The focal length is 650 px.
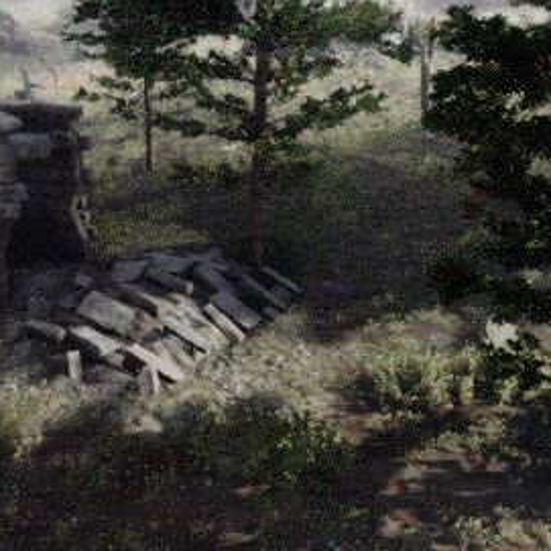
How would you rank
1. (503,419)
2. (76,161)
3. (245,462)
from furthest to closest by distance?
(76,161), (503,419), (245,462)

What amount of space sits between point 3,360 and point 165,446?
17.7ft

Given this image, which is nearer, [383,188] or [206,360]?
[206,360]

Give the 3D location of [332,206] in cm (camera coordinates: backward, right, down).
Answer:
(-2087, 160, -203)

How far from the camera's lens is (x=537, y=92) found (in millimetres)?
6814

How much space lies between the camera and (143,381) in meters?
12.1

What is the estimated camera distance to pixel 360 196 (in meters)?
21.9

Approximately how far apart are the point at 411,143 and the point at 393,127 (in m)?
1.21

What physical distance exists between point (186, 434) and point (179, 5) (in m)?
8.83

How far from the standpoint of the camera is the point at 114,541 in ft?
29.0

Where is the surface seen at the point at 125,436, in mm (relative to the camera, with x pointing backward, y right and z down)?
(-11018, -2680, 2857)

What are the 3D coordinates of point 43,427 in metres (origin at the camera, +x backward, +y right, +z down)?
(-11.67, -4.43, 2.92)

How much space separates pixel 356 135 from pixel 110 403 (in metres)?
19.5

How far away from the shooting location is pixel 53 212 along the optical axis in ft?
61.1

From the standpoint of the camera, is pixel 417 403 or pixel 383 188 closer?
pixel 417 403

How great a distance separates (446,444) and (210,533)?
4064 mm

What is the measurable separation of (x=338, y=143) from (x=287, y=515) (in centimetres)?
1931

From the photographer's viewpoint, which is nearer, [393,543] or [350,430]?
[393,543]

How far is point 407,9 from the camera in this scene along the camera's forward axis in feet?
151

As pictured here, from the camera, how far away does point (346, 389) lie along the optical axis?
12273 mm

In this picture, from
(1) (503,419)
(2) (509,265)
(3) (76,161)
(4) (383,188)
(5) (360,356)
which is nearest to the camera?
(2) (509,265)

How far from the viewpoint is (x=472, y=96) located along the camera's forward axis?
24.2 ft

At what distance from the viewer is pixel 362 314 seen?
1494 cm
